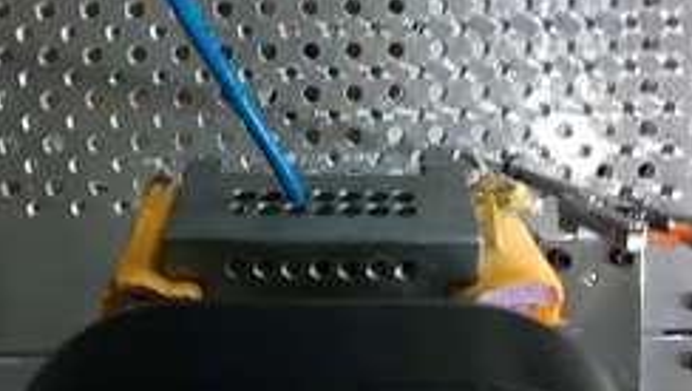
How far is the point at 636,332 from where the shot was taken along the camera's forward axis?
42.3cm

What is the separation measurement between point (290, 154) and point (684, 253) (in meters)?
0.20

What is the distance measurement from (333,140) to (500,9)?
10.0cm

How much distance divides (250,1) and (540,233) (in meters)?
0.17

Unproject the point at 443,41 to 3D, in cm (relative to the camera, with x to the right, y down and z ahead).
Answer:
(4.6, -7.3, 39.8)

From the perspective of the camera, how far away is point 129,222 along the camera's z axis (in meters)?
0.40

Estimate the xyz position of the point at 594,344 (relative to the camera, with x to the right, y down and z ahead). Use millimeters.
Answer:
(121, 72, 422)

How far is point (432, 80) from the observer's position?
0.40 m

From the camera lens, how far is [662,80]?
1.343ft

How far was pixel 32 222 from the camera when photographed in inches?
15.56

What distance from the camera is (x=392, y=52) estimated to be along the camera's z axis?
0.40 metres

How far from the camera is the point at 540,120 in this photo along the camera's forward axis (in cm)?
40.8

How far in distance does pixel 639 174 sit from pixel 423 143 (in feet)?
0.35

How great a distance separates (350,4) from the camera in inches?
15.51

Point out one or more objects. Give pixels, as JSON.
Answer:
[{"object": "dark grey connector", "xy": [316, 211]}]

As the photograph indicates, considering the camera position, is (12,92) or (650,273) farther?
(650,273)

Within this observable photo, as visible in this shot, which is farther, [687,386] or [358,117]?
[687,386]

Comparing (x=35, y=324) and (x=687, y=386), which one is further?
(x=687, y=386)
